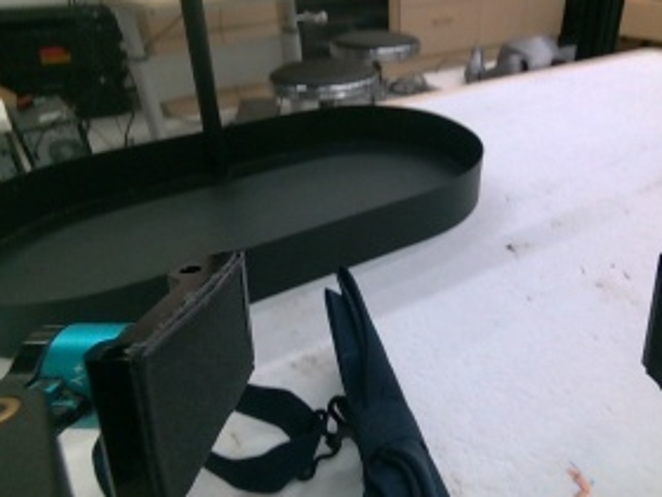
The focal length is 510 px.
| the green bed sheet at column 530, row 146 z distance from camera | Not in view |
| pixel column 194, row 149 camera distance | 350 millimetres |
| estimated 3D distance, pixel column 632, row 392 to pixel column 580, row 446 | 35 millimetres |
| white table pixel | column 651, row 184 |
